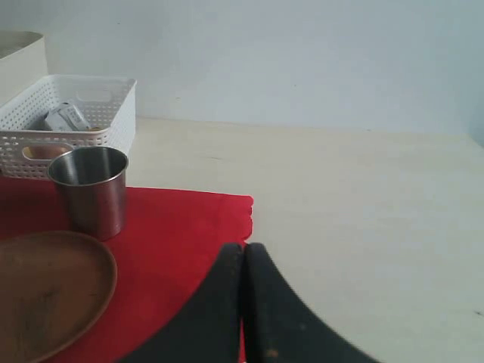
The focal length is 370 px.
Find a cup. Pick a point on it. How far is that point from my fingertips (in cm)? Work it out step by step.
Where the fingertips would meet: pixel (245, 271), depth ≈ 12.0 cm
Cup: pixel (88, 175), depth ≈ 40.9 cm
Forward = object depth - fingertip depth = 40.9 - 12.0 = 28.9 cm
Right of the fingertips ≈ -16.9 cm
Down from the fingertips ≈ -2.4 cm
Straight-line distance = √(forward² + right² + down²) = √(28.9² + (-16.9)² + (-2.4)²) = 33.6 cm
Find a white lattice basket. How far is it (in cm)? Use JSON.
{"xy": [104, 100], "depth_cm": 62.5}
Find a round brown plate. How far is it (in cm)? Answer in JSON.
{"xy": [57, 275], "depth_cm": 34.7}
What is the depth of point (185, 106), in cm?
68.4
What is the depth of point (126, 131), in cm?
55.3
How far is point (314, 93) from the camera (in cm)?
65.7
